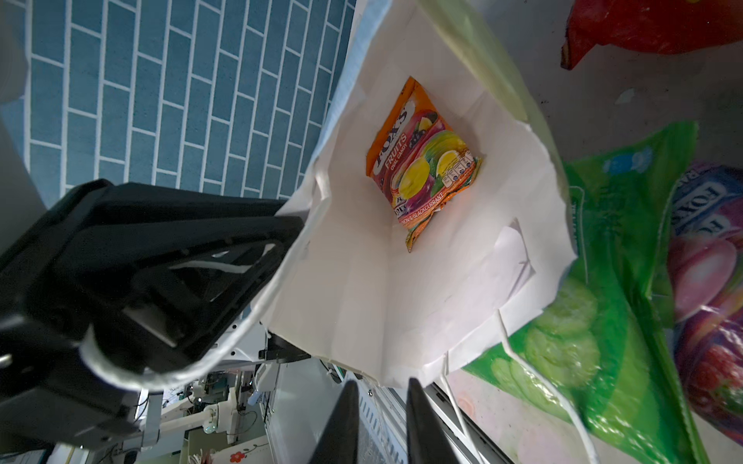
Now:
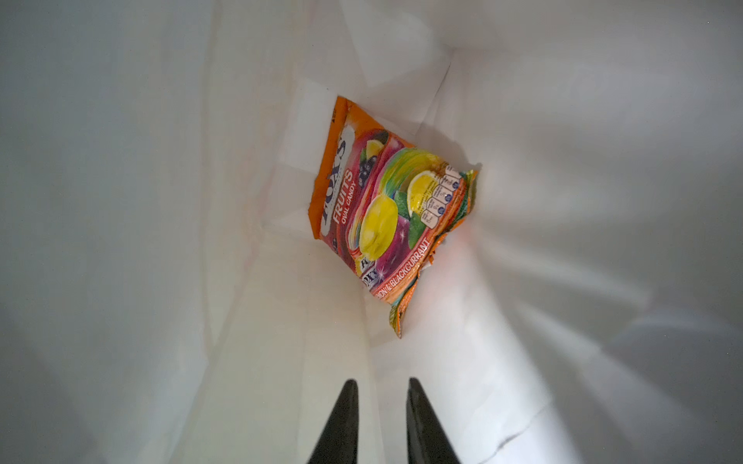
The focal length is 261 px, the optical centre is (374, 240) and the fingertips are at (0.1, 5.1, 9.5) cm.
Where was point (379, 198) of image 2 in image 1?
[419, 159]
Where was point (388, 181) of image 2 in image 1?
[428, 150]
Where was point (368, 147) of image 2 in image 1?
[422, 122]
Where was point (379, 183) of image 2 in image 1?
[422, 149]
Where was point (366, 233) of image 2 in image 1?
[405, 180]
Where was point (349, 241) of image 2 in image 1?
[392, 183]
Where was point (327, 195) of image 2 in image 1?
[384, 146]
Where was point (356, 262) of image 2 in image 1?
[393, 197]
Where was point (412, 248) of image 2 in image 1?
[432, 196]
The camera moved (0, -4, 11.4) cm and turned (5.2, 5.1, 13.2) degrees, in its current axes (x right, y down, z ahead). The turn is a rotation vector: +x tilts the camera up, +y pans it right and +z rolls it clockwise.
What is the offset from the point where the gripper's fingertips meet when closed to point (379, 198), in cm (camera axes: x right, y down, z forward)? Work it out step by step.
Same point in image 1: (419, 159)
Lens distortion: small, but non-square pixels can throw off triangulation
Estimated depth ≈ 19.7 cm
Right of the camera ≈ 0.4 cm
Down from the camera ≈ -3.0 cm
Offset = (right, down, depth) - fingertips = (0.4, -3.0, 19.7) - (0.1, 5.1, 9.5) = (0.3, -8.1, 10.2) cm
If I closed now, would that point be between the fingertips? no
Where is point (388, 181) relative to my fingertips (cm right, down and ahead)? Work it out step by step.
Same point in image 1: (428, 150)
Lens distortion: small, but non-square pixels can throw off triangulation
Estimated depth ≈ 19.0 cm
Right of the camera ≈ 1.0 cm
Down from the camera ≈ -4.0 cm
Offset = (right, down, depth) - fingertips = (1.0, -4.0, 19.0) - (0.1, 5.1, 9.5) = (0.9, -9.1, 9.5) cm
If I closed now, would that point be between the fingertips? no
